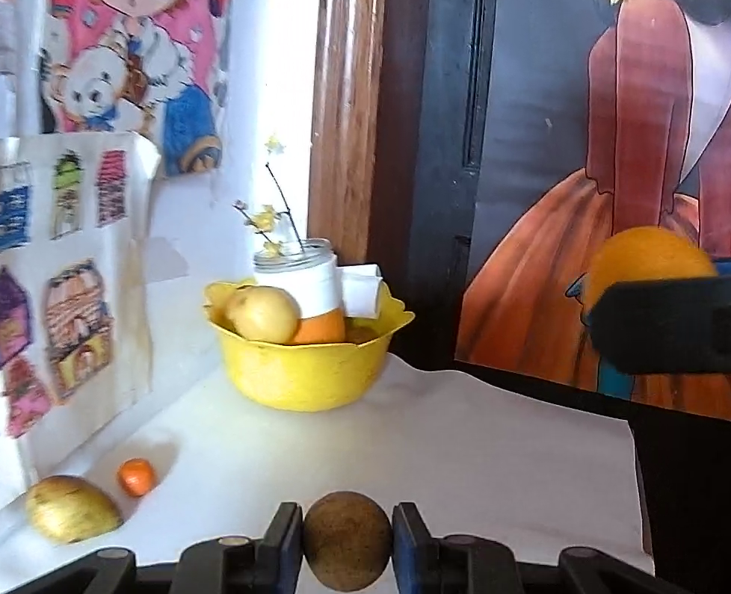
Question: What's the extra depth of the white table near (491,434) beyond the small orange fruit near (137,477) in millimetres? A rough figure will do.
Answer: About 141 mm

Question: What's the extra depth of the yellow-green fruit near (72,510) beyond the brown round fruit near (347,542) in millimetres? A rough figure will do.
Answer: About 207 mm

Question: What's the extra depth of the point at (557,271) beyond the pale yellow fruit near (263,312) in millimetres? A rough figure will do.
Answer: About 327 mm

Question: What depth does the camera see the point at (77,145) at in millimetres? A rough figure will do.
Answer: About 366 mm

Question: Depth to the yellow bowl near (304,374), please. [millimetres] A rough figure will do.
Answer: About 504 mm

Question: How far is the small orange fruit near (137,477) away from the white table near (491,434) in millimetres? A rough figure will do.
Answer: About 343 mm

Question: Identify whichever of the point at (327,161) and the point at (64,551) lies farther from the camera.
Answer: The point at (327,161)

